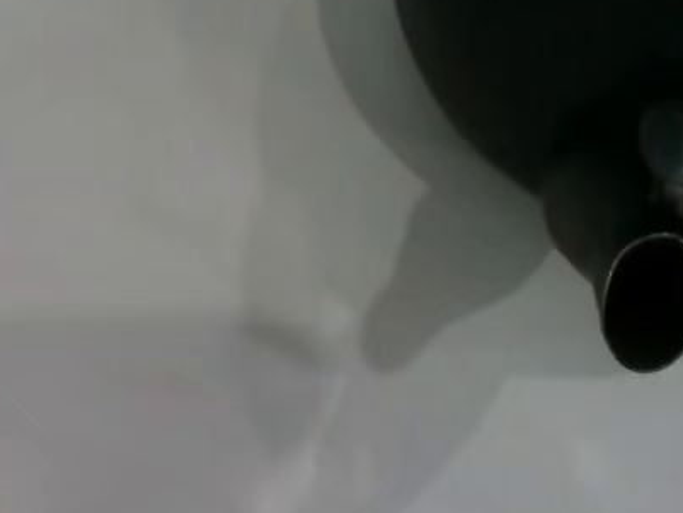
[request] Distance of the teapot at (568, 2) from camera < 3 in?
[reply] no
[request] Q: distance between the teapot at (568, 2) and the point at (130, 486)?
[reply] approximately 5.4 in
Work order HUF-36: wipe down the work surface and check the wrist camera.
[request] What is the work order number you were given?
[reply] HUF-36
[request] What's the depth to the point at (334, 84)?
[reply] approximately 10.5 in
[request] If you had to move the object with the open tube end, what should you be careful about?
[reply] Keep it upright and avoid bumping the tube.
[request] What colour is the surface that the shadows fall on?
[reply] Light grey
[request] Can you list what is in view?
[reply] A dark rounded object with a spout-like tube, and its shadows on a pale surface.
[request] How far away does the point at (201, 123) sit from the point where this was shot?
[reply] approximately 10.2 in
